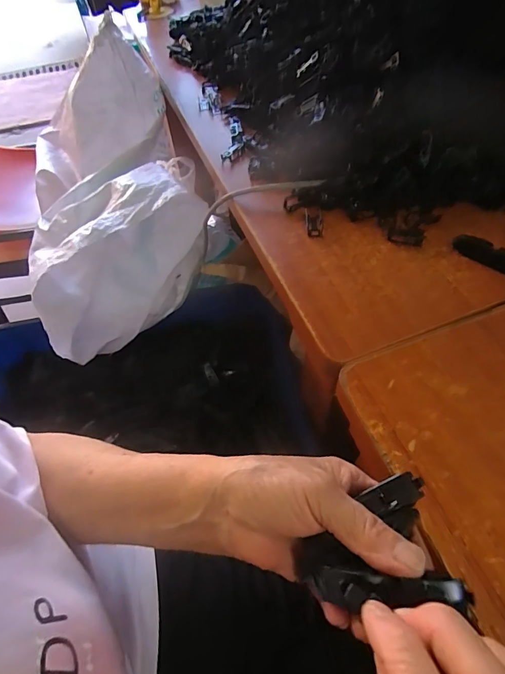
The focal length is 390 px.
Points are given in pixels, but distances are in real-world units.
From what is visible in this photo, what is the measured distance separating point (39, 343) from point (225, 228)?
532 mm

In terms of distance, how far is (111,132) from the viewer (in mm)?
756

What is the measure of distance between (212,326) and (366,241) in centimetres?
45.8

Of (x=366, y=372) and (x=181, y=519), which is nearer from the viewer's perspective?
(x=181, y=519)

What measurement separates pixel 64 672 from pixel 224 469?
123 mm

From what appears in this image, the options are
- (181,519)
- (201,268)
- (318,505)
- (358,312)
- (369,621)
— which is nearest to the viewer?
(369,621)

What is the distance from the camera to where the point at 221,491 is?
0.840 ft

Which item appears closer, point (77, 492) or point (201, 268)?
point (77, 492)

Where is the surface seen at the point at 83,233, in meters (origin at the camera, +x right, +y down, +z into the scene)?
(-0.250, -0.154, 0.562)

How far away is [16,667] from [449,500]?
10.57 inches

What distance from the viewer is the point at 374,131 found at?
1.553ft

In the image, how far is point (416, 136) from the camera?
1.527ft

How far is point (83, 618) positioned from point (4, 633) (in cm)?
6.0

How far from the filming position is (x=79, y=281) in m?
0.730

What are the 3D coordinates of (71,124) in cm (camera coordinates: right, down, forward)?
(-38.4, -45.2, 78.3)

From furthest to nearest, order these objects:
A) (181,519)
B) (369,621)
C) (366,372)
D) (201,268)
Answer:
(201,268)
(366,372)
(181,519)
(369,621)

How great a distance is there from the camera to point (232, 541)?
0.832 ft

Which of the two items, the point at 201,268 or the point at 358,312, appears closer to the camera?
the point at 358,312

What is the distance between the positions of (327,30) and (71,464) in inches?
27.53

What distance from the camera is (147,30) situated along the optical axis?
1018mm

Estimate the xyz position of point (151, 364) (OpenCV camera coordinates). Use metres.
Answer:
(-0.212, 0.053, 0.826)

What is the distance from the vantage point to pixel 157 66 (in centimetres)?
78.8

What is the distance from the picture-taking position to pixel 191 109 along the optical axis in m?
0.670
